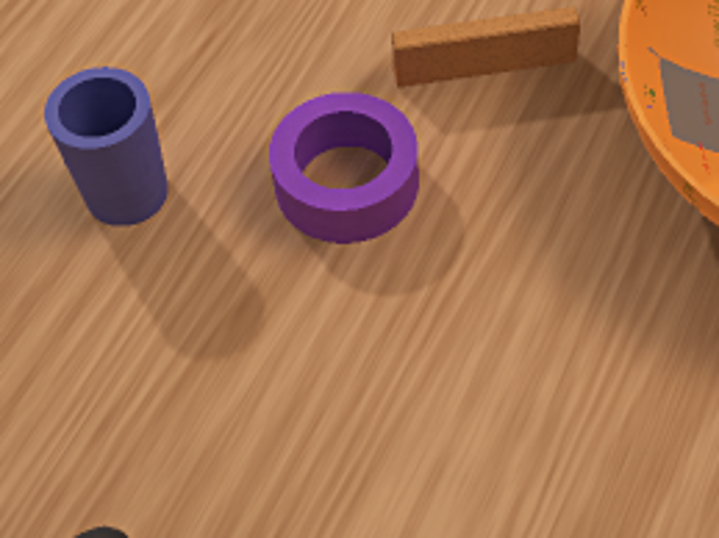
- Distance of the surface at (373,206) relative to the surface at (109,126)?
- 9cm
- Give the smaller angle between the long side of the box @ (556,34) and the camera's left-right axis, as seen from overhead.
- 8°
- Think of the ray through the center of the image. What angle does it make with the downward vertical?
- 33°
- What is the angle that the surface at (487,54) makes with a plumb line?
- 0°
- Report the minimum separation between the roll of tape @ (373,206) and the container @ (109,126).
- 3cm
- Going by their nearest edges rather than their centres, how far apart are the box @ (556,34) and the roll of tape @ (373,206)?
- 2cm
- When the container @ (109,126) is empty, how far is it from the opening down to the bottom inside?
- 4cm
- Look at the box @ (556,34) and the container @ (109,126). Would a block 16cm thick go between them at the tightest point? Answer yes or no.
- no
